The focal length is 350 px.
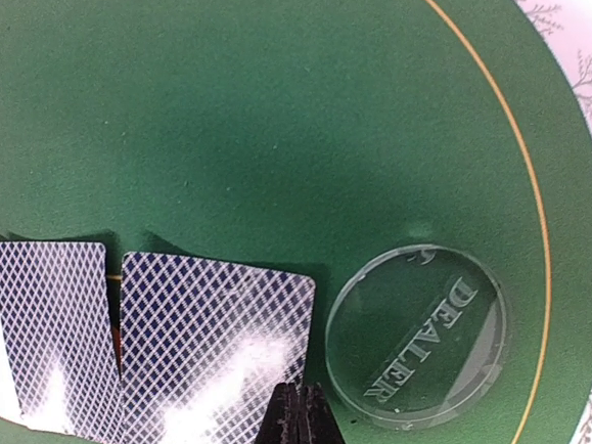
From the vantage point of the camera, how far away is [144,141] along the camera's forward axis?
10.7cm

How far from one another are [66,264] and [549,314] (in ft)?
0.57

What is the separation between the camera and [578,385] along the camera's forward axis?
0.327ft

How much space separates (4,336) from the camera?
4.09 inches

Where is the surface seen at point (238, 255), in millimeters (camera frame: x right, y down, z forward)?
(-18, 10, 106)

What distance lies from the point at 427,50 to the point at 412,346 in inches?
3.83

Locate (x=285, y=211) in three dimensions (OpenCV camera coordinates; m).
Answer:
(-0.003, -0.003, 0.105)

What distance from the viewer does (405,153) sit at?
0.337 feet

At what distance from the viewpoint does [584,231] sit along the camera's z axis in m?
0.10

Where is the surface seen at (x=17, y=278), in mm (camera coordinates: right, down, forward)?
(-109, 22, 105)

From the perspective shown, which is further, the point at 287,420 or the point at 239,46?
the point at 239,46

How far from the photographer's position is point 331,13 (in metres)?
0.10

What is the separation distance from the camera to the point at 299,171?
0.10m

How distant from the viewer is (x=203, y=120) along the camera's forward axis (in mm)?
106

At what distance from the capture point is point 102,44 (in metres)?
0.11

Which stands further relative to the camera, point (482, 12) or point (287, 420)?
point (482, 12)

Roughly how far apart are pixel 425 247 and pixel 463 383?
0.165 feet

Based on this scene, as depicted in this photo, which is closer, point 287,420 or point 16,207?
point 287,420

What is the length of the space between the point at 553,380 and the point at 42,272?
0.20 metres

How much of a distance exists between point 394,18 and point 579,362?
14.9cm

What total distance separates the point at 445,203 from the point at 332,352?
5.9cm
